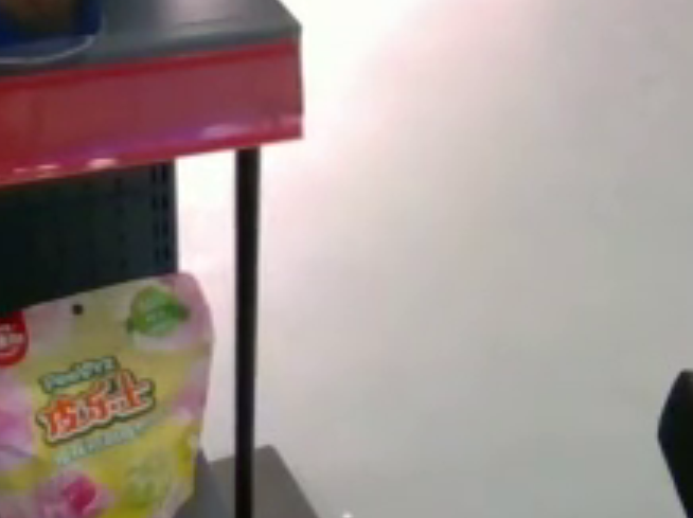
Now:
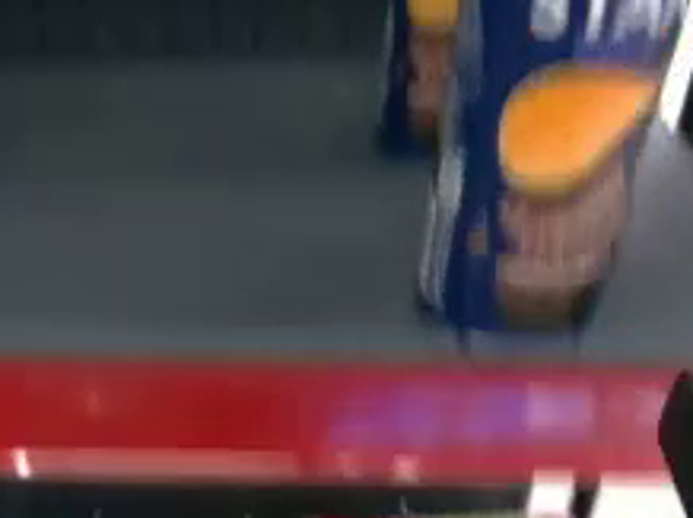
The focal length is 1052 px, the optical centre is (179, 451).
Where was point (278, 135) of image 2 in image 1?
out of view
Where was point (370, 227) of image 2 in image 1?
out of view
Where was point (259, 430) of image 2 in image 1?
out of view
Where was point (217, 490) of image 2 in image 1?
out of view
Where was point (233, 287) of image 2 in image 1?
out of view
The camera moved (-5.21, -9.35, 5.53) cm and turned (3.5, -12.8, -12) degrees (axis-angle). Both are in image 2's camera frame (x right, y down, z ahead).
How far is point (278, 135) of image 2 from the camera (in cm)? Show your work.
Match in image 1: out of view, so can't triangulate
Depth ≈ 51.4 cm
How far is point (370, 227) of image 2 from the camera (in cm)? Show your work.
Match in image 1: out of view, so can't triangulate
Depth ≈ 43.4 cm
